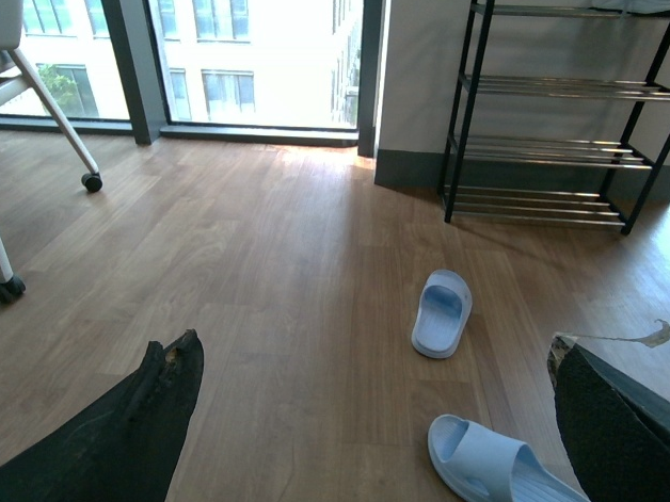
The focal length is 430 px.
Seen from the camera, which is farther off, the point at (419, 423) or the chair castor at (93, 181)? chair castor at (93, 181)
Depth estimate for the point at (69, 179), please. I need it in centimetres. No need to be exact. 145
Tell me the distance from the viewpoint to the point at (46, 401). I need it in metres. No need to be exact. 0.67
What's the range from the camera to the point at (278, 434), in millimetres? 637
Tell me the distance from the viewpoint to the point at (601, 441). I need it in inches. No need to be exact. 3
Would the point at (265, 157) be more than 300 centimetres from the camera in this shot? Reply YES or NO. NO
